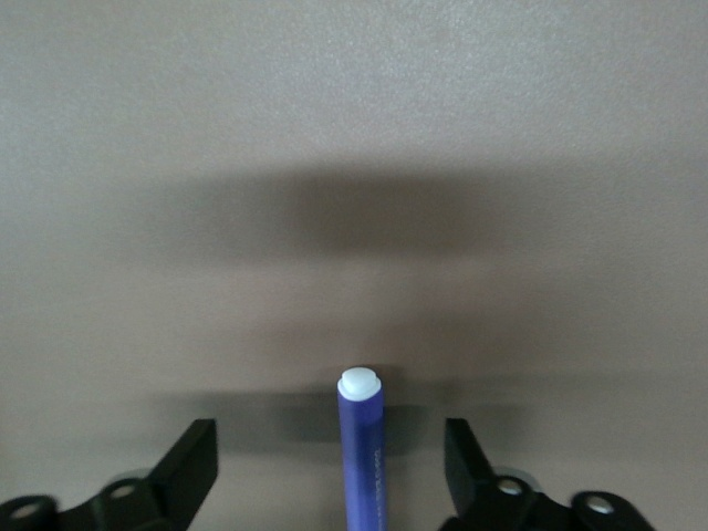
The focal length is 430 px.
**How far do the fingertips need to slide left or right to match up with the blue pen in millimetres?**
Just about 12 millimetres right.

